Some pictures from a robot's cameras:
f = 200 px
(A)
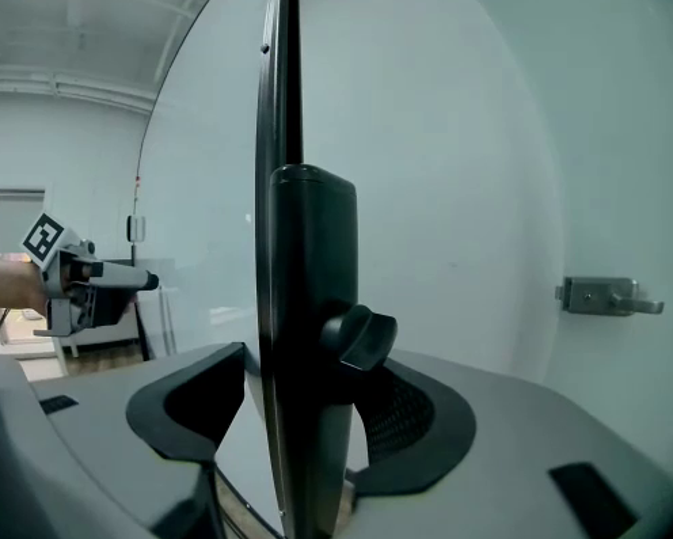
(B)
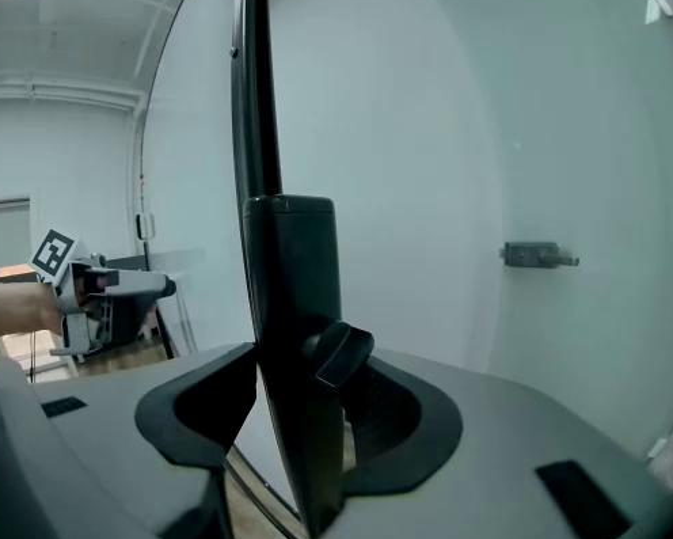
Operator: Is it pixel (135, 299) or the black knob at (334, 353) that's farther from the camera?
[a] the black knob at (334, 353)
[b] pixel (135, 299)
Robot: b
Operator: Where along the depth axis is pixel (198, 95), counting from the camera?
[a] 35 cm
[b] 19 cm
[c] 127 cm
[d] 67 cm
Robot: a
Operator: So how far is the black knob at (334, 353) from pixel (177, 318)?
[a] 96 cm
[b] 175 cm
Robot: a
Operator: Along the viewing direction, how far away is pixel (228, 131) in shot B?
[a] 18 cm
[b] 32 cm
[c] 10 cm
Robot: b
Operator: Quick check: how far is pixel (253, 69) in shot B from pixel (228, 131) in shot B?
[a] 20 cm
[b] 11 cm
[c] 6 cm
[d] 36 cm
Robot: d
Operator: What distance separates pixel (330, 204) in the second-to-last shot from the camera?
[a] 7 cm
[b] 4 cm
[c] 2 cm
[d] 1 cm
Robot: a
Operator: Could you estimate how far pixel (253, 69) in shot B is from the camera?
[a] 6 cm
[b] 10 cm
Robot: a
